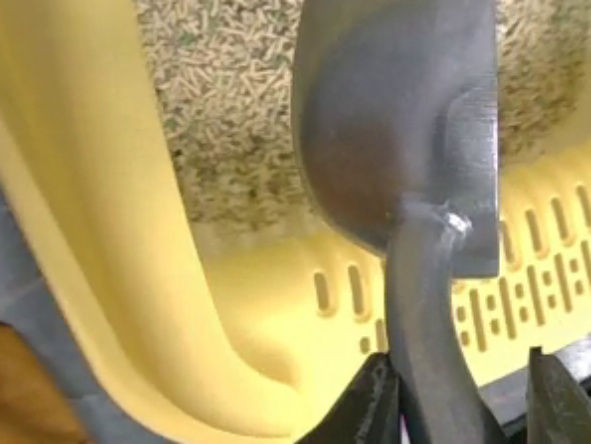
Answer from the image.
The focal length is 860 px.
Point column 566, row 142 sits 402 mm from the camera.
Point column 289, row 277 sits 283 mm from the camera.
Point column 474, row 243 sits 153 mm from the camera.
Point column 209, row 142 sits 342 mm from the camera.
